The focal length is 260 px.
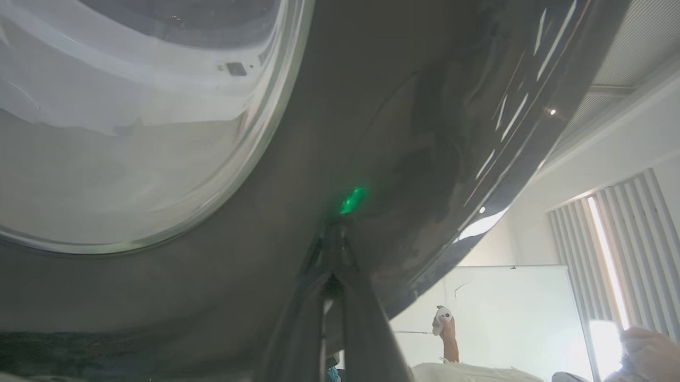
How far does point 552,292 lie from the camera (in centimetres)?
118.7

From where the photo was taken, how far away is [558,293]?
1188mm
